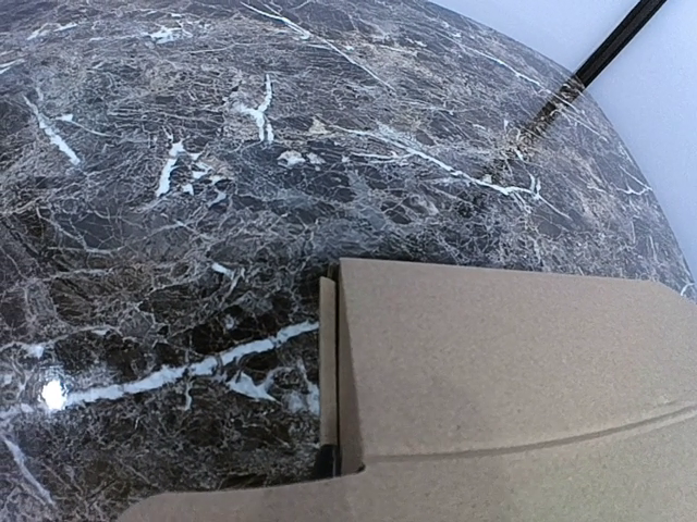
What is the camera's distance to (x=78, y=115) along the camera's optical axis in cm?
17.5

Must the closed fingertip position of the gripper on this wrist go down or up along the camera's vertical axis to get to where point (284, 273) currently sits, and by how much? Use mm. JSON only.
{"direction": "up", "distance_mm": 49}

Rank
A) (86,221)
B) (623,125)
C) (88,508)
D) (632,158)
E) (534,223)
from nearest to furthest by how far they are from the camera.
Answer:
(88,508) → (86,221) → (534,223) → (632,158) → (623,125)

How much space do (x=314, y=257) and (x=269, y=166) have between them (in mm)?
60

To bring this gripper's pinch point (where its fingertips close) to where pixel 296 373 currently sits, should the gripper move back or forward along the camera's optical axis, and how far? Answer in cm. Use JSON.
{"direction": "forward", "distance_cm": 6.5}

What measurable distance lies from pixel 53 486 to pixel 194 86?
23.5cm

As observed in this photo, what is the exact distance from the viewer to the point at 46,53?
187mm

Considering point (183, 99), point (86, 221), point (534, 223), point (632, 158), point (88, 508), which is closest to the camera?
point (88, 508)

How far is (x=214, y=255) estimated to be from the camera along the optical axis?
0.554ft

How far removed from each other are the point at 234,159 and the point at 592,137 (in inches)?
19.90

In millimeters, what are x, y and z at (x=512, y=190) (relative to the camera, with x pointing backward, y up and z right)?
(-278, 58, 141)

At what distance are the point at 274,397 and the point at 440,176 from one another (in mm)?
184

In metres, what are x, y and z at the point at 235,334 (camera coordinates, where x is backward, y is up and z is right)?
(-0.156, -0.031, -0.045)

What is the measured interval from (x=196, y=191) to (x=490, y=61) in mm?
417

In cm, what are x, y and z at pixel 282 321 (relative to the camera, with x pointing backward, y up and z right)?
(-16.6, -2.6, -2.6)

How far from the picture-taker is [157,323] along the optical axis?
0.145m

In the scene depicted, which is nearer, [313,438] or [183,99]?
[313,438]

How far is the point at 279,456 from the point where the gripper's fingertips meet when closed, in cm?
5.9

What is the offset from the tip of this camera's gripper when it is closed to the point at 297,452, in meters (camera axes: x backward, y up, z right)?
(-0.049, -0.025, -0.020)

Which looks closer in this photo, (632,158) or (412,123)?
(412,123)

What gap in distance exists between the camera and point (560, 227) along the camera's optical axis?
28.3cm

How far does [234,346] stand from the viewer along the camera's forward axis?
6.05 inches

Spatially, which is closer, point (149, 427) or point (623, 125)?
point (149, 427)

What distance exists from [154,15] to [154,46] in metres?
0.053

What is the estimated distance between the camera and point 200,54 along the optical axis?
231 millimetres

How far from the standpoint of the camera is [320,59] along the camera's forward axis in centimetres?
27.3

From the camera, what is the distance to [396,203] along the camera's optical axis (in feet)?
0.734
